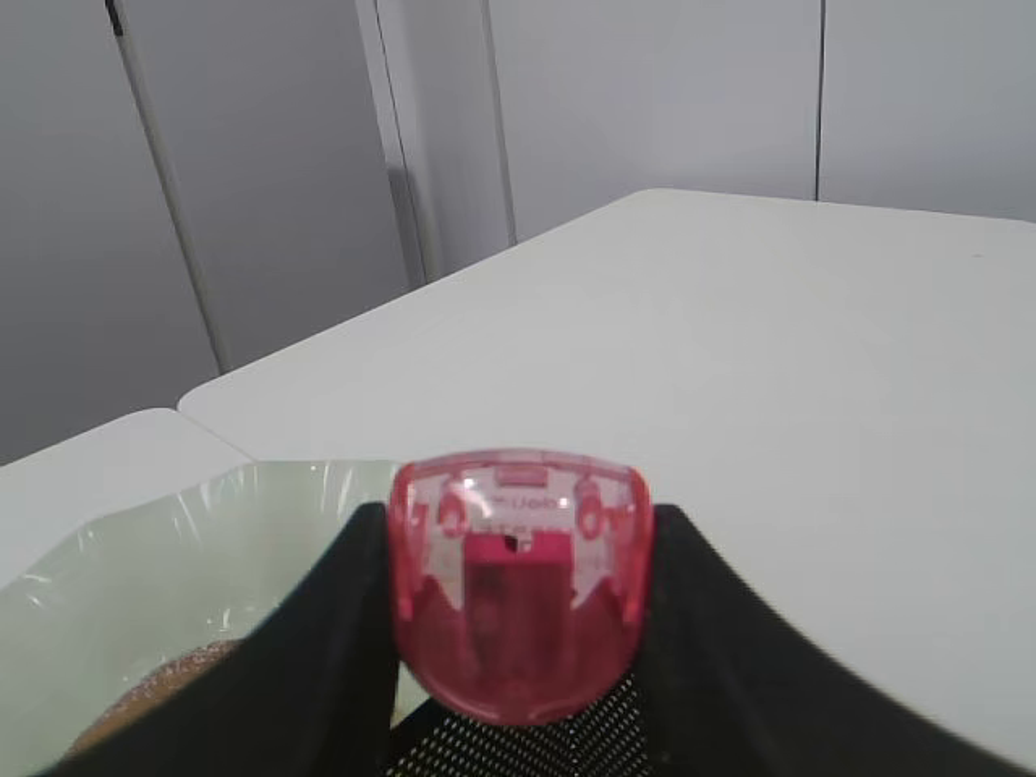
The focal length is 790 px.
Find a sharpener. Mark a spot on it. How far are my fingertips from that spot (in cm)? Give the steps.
Where the fingertips would meet: pixel (512, 524), depth ≈ 12.1 cm
Sharpener: pixel (518, 585), depth ≈ 11.1 cm
Forward = object depth - fingertip depth = 11.1 - 12.1 = -1.0 cm
Right of the fingertips ≈ 0.1 cm
Down from the fingertips ≈ 0.6 cm
Distance = √(forward² + right² + down²) = √((-1.0)² + 0.1² + 0.6²) = 1.2 cm
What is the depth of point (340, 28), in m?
1.10
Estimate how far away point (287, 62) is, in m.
1.04
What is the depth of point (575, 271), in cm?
73.9
